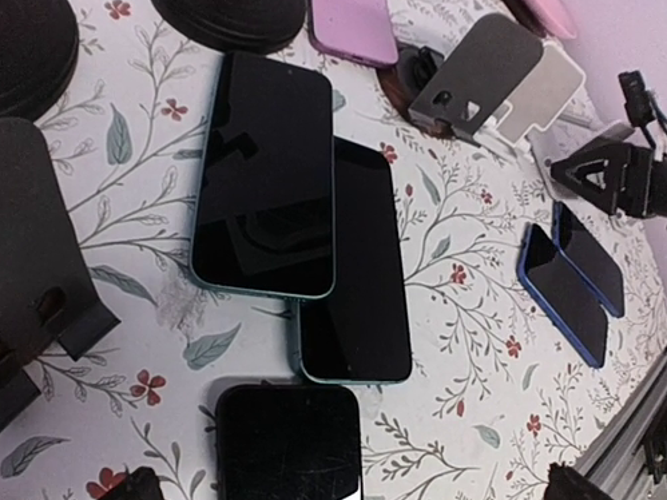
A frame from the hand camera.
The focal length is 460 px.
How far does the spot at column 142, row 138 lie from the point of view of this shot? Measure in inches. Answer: About 8.2 inches
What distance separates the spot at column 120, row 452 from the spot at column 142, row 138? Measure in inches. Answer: About 5.7 inches
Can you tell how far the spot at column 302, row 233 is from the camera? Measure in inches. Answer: About 8.8 inches
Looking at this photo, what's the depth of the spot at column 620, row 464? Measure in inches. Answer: About 14.4 inches
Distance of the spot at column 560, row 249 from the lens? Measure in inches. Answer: About 15.5 inches
